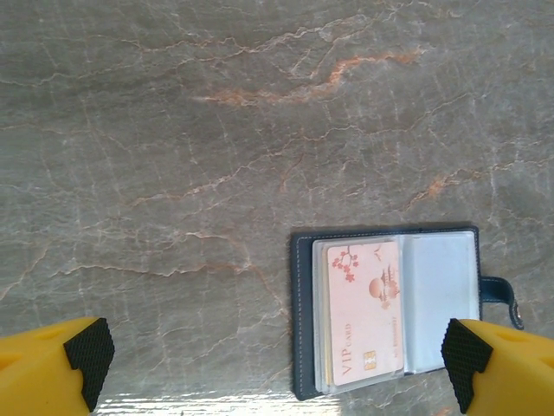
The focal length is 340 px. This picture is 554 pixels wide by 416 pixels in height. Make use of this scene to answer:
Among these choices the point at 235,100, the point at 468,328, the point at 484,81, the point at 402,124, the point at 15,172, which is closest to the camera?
the point at 468,328

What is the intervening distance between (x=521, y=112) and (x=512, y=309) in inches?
6.68

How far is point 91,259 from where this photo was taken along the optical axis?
0.177 metres

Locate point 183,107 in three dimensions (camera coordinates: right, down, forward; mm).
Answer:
(-52, -58, 196)

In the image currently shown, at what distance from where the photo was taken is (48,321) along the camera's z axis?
6.66 inches

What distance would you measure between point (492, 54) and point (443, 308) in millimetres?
215

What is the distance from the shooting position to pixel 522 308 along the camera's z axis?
0.286 metres

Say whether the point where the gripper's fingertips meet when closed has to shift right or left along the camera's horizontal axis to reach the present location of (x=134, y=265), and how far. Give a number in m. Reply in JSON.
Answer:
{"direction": "left", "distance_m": 0.076}

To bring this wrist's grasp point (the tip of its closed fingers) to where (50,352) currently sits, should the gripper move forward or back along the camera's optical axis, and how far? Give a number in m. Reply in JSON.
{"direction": "back", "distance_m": 0.023}

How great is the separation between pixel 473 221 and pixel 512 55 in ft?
0.498

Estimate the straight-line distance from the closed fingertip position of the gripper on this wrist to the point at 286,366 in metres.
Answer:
0.135

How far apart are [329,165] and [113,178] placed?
0.131 metres

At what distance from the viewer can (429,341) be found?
0.239 metres

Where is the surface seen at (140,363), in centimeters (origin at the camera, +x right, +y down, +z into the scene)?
(-7.2, 8.4, 18.3)

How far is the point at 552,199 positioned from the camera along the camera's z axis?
30.3 cm

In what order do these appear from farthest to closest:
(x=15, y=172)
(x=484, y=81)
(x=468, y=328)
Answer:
(x=484, y=81), (x=15, y=172), (x=468, y=328)

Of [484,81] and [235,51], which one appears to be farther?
[484,81]

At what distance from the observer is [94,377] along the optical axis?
0.087 metres

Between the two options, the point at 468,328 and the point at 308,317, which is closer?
the point at 468,328

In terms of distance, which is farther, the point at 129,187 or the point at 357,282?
the point at 357,282

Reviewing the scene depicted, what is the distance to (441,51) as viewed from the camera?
264 mm

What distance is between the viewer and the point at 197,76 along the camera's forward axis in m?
0.199

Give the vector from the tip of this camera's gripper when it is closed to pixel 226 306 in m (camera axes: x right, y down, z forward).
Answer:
(-0.029, 0.023, 0.107)

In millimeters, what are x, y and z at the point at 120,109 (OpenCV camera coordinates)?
(-83, -54, 184)

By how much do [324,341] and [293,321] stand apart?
22 mm

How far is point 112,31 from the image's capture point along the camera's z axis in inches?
7.23

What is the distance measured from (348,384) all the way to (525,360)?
0.166m
